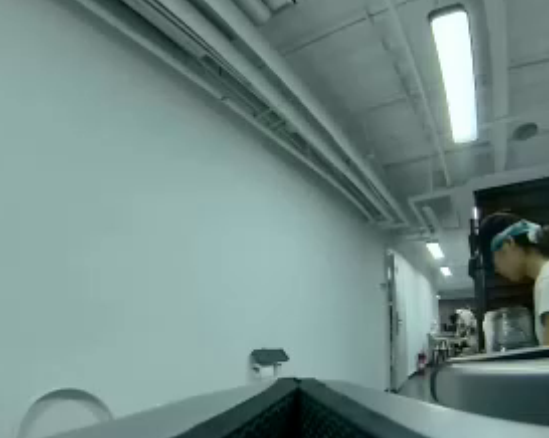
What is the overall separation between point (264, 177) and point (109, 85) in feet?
3.898

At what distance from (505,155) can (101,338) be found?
3.482 meters

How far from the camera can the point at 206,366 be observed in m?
1.419

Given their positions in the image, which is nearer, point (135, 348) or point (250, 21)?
point (135, 348)

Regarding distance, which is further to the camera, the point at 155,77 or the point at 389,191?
the point at 389,191

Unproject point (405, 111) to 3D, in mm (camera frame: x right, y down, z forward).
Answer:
(1085, -912, 2350)

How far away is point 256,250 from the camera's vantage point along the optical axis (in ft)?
6.389

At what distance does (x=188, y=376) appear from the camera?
132.2 cm

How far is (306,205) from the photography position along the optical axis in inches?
103.76

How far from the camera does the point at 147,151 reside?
1.407 m

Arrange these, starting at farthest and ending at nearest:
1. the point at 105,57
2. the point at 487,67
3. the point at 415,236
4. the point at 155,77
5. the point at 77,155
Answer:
the point at 415,236
the point at 487,67
the point at 155,77
the point at 105,57
the point at 77,155

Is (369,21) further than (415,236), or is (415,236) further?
(415,236)

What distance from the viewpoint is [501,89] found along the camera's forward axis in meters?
1.746

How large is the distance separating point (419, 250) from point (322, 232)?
2.300m

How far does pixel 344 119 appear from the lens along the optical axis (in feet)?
8.340

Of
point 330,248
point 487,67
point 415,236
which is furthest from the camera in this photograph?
point 415,236

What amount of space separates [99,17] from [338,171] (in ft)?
7.379

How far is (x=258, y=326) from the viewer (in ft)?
5.942

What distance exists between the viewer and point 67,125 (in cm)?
109.0

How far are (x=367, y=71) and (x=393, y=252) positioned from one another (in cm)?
292.1

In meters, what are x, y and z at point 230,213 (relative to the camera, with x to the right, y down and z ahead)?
(-0.265, -0.031, 1.809)

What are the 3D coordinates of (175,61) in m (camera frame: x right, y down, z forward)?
(-0.533, -0.847, 1.507)

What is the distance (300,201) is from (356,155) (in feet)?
1.984
